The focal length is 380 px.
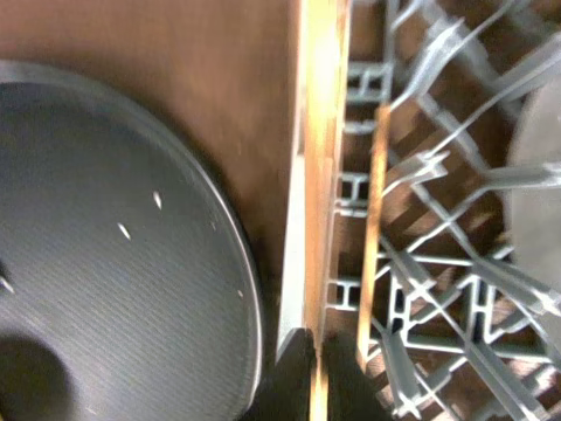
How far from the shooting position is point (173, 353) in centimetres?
28.0

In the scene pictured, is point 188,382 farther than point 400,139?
Yes

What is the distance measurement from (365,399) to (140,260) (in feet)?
0.817

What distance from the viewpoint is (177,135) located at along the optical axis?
25.8 cm

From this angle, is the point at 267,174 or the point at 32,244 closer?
the point at 267,174

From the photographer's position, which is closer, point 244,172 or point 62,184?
point 244,172

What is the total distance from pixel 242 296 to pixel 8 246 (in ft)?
0.604

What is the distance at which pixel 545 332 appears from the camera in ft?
0.711

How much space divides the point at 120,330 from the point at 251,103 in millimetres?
190

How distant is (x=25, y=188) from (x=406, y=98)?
0.281m

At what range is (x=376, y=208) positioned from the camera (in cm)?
23.1

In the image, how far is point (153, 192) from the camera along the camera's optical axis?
0.911ft

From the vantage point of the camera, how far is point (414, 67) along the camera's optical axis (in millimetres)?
226

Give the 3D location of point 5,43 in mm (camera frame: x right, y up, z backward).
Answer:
(-207, 126, -302)

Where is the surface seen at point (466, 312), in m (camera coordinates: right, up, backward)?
(0.117, -0.064, -0.228)

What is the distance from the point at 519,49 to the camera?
21.8 cm

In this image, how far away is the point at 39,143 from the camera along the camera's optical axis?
0.294 m

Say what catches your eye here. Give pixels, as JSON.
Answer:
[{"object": "brown chopstick", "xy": [321, 176]}]
